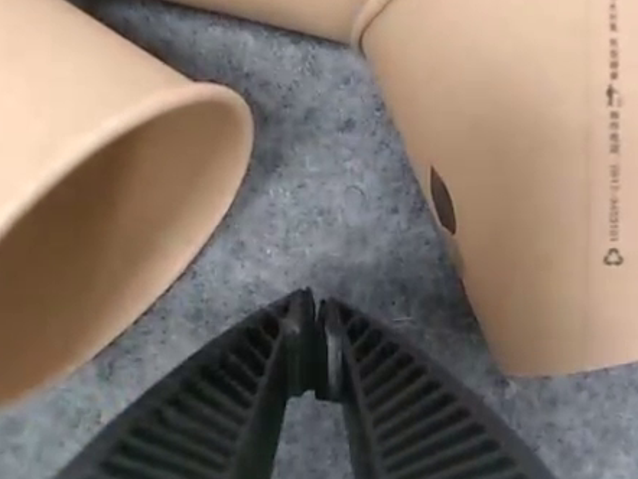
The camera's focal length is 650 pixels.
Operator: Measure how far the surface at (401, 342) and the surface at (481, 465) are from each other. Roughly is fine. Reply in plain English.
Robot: Just about 3 centimetres.
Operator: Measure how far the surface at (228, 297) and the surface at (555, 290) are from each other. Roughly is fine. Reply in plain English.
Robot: Just about 7 centimetres.
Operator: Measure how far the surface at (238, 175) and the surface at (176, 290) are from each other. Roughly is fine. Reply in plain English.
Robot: Just about 3 centimetres.
